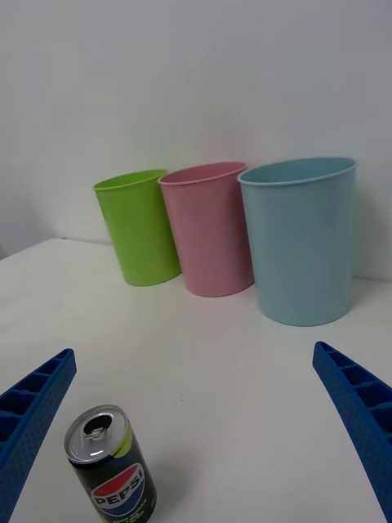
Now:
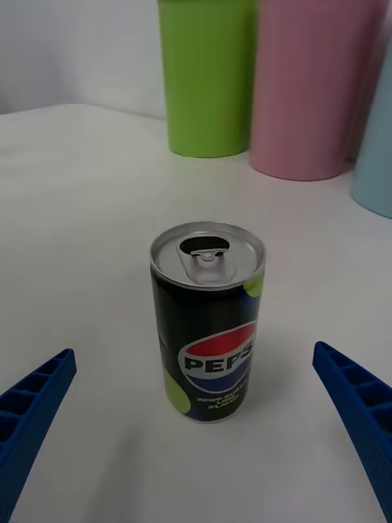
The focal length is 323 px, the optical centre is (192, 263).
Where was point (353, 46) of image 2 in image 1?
[226, 208]
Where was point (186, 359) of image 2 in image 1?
[95, 498]
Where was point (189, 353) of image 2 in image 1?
[95, 495]
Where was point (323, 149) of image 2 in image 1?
[231, 272]
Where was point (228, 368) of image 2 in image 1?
[122, 498]
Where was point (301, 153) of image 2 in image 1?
[215, 278]
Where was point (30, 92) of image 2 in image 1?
[12, 233]
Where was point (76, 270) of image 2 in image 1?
hidden
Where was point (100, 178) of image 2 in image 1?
[66, 324]
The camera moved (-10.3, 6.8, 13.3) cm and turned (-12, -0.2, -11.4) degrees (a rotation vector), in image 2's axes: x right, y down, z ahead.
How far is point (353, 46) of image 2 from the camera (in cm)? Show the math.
Same point in image 1: (226, 208)
Lens distortion: too large to triangulate
Depth by eye ≈ 37.4 cm
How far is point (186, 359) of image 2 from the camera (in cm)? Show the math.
Same point in image 1: (95, 498)
Lens distortion: too large to triangulate
Depth by eye ≈ 15.2 cm
